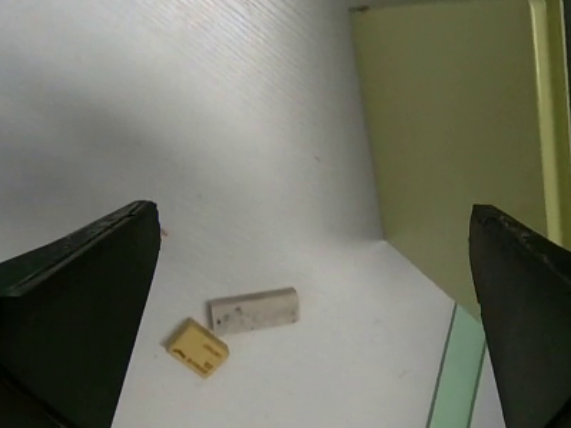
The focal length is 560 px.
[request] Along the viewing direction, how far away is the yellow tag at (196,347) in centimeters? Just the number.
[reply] 33.8
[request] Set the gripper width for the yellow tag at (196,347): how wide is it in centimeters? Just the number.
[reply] 3.3
